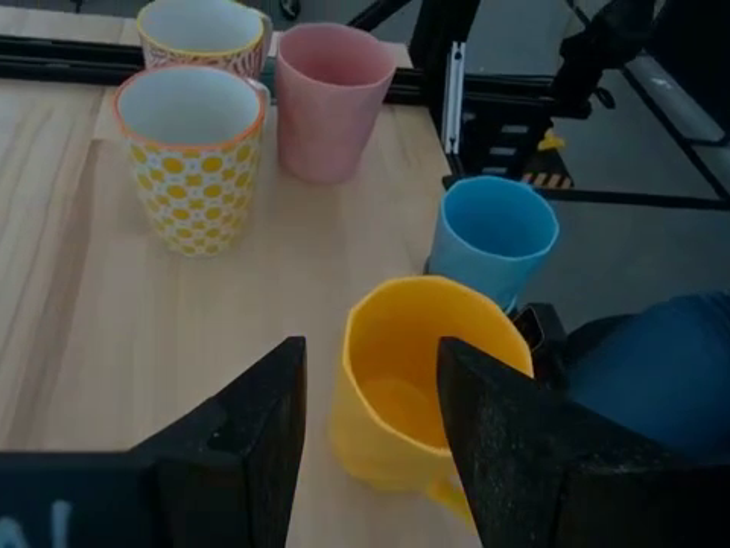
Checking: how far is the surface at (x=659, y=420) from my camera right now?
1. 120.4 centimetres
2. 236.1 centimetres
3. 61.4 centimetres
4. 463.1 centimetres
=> 3
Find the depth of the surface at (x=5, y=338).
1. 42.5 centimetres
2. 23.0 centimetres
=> 1
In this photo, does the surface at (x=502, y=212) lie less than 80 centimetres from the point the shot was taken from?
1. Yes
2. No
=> 1
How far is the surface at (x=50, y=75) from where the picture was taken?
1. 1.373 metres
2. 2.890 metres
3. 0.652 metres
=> 3
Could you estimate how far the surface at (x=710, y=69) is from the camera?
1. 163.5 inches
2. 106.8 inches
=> 2
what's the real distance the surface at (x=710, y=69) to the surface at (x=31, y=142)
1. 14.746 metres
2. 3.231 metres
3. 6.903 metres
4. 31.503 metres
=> 2
